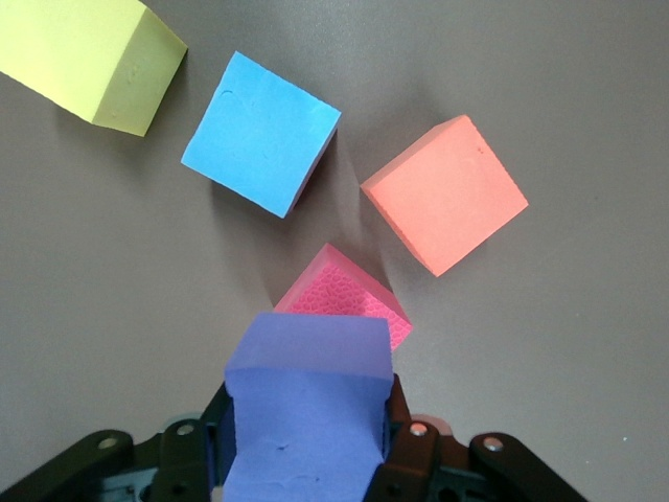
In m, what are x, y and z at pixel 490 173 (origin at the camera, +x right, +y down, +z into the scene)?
(0.079, -0.042, 0.208)

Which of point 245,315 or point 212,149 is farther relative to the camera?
point 245,315

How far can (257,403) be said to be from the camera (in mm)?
135

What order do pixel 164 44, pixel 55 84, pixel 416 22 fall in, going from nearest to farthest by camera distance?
pixel 55 84
pixel 164 44
pixel 416 22

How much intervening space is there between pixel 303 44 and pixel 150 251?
166mm

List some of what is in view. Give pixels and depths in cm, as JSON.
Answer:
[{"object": "light blue block", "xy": [260, 134], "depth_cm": 20.1}, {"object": "purple block", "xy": [308, 407], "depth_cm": 13.4}, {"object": "yellow block", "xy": [90, 58], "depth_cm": 19.1}, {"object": "orange block", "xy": [445, 192], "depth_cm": 20.9}, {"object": "red block", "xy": [346, 304], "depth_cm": 21.6}]

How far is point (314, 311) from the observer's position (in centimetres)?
21.7

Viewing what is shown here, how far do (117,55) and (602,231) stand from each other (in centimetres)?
31.0

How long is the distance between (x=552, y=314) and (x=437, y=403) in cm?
10.4

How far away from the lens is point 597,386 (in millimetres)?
298

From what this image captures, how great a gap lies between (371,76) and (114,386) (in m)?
0.275

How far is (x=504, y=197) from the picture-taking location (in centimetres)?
21.0

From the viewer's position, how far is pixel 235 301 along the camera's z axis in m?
0.277

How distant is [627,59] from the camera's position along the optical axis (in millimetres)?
257

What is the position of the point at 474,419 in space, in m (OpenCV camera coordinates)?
(0.101, 0.123, 0.300)

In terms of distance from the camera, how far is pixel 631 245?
0.279 meters

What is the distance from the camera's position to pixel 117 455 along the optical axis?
10.3 cm

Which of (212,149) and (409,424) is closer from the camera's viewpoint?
(409,424)
